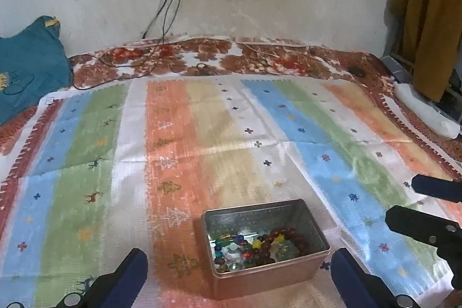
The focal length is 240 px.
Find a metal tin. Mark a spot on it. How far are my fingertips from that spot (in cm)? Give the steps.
Where the fingertips would meet: pixel (238, 249), depth: about 13.1 cm
Metal tin: pixel (248, 220), depth: about 32.3 cm
Ahead = object depth - fingertip depth = 32.3 - 13.1 = 19.2 cm
Right of the fingertips: about 1.4 cm
Down from the fingertips: about 1.1 cm
Total distance = sqrt(ahead^2 + right^2 + down^2) = sqrt(19.2^2 + 1.4^2 + 1.1^2) = 19.3 cm
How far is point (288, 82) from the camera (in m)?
0.82
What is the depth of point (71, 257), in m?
0.27
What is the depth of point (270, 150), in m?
0.49
